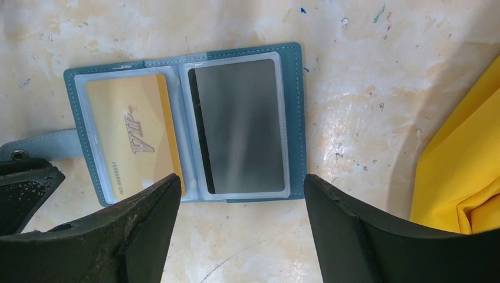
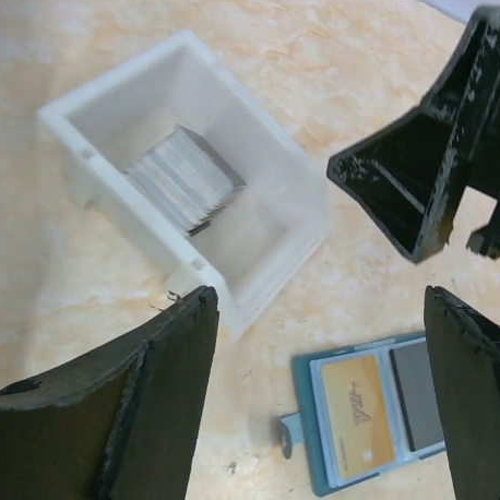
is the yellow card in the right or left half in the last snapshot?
right
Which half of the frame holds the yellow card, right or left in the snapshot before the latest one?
left
